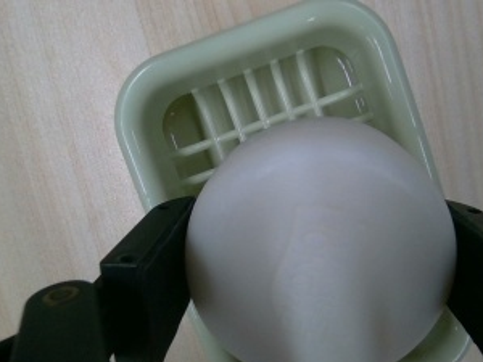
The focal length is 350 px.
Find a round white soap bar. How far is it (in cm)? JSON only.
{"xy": [322, 243], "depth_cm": 6.9}
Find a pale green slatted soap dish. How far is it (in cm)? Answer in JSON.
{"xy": [305, 63], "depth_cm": 11.6}
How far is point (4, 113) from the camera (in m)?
0.129
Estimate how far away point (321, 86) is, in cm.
12.4
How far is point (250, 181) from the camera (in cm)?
6.9
